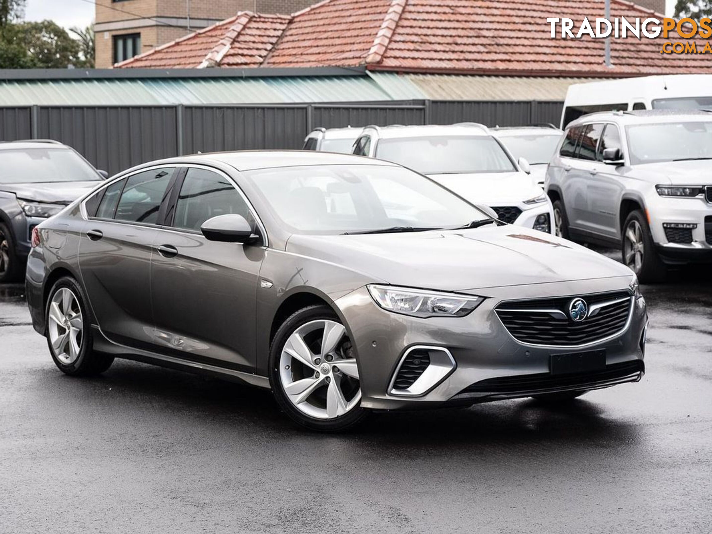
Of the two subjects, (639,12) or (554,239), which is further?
(639,12)

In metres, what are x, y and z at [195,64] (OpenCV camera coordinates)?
(-4.39, -5.55, 34.17)

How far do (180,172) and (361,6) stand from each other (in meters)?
26.5

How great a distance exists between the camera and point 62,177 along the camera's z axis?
53.2 ft

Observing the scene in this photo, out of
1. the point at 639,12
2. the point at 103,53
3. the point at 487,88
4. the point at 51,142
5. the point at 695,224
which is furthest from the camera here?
the point at 103,53

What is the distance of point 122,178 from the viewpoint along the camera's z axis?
868 centimetres

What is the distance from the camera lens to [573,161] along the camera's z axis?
16.8 metres

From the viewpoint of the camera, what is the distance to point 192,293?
7529 millimetres

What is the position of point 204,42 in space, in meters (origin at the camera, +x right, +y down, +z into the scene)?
(-4.34, -6.41, 35.74)

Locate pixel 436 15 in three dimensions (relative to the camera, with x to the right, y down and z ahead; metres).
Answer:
(2.09, -6.50, 32.34)

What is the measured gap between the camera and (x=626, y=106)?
65.5ft

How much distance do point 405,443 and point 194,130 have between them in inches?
683

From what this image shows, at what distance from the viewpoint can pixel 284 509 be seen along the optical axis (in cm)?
542

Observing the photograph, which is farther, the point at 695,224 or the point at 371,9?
the point at 371,9

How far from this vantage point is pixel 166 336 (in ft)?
25.6

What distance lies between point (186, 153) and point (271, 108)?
6.38 feet

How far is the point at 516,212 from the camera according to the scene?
1401 cm

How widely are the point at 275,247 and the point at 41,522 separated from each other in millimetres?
2361

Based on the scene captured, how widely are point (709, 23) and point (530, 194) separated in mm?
24595

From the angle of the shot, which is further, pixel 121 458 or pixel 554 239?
pixel 554 239

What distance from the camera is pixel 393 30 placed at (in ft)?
101

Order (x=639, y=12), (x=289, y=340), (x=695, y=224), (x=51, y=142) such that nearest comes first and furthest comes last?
(x=289, y=340)
(x=695, y=224)
(x=51, y=142)
(x=639, y=12)

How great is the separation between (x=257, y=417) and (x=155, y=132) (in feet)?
53.2
